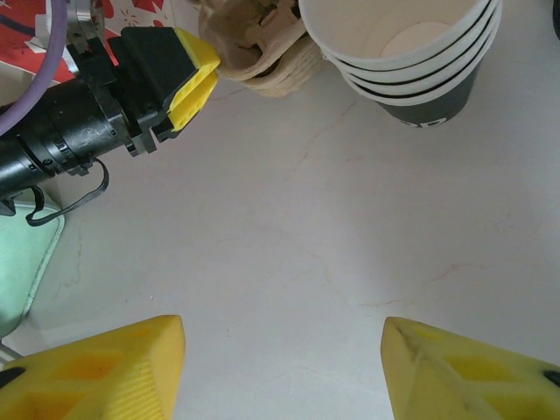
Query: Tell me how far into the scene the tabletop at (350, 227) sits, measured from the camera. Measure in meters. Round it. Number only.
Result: 0.31
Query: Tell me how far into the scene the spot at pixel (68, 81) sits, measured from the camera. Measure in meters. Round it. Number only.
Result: 0.24
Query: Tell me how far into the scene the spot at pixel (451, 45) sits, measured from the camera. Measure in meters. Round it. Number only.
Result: 0.15
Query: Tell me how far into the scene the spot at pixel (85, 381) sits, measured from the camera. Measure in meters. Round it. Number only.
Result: 0.06
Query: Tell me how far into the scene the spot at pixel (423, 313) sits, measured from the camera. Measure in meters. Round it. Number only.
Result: 0.28
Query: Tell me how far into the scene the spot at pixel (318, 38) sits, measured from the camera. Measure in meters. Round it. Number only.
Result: 0.16
